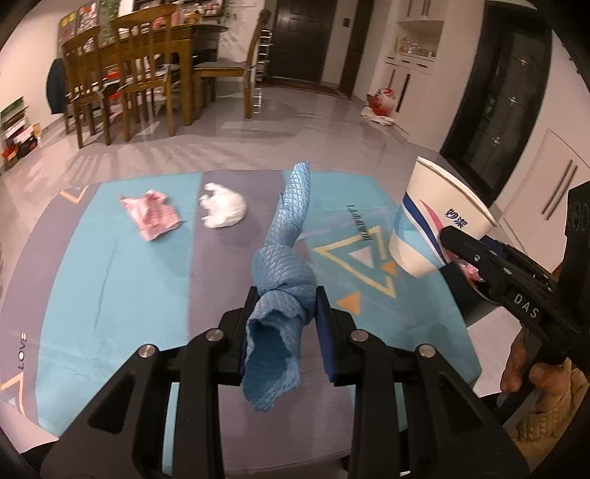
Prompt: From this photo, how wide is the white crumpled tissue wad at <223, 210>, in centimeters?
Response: 6.7 cm.

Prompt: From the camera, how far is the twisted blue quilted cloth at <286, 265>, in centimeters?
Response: 10.7 cm.

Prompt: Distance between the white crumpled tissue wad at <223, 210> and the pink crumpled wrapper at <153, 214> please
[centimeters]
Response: 10.2 cm.

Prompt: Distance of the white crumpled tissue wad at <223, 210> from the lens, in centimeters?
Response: 31.9 cm.

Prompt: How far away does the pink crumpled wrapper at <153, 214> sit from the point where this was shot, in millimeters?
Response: 264 mm.

